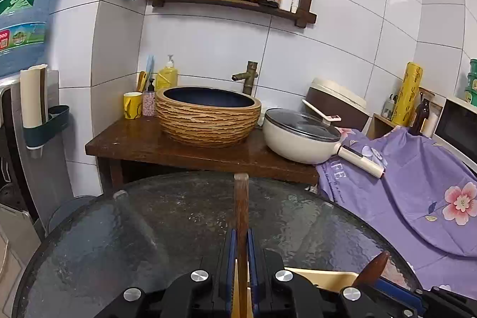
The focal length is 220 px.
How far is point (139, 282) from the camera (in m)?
0.278
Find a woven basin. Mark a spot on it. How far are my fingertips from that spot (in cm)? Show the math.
Where the fingertips would meet: pixel (242, 234), depth ≈ 13.1 cm
Woven basin: pixel (200, 117), depth ≈ 60.5 cm
Forward = object depth − fingertip depth = 60.5 − 13.1 = 47.4 cm
Right of the fingertips ≈ -12.0 cm
Down from the fingertips ≈ -20.8 cm
Distance = √(forward² + right² + down²) = √(47.4² + (-12.0)² + (-20.8)²) = 53.1 cm
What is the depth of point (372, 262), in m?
0.132
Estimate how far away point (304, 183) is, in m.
0.711
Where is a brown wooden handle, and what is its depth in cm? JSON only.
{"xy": [374, 268], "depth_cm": 12.8}
